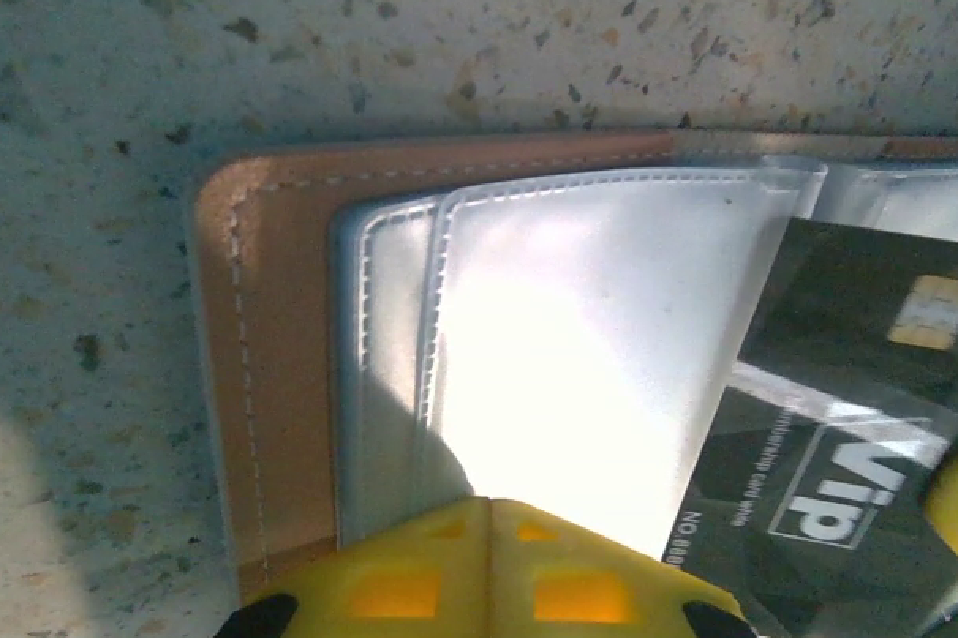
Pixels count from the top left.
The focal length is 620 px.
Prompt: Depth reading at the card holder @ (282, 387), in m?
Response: 0.066 m

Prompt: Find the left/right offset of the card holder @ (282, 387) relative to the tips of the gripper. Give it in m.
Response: 0.022 m left

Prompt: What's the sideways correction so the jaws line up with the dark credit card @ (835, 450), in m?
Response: 0.058 m right

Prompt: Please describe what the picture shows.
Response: A yellow gripper is over an open brown holder with clear plastic sleeves and a black VIP card, lying on a speckled surface.

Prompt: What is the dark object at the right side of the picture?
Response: A VIP membership card

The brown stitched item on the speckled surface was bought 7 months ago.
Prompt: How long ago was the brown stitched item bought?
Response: 7 months ago

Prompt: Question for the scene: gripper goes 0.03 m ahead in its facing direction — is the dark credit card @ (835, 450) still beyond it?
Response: No

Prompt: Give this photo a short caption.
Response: Open card holder on speckled surface

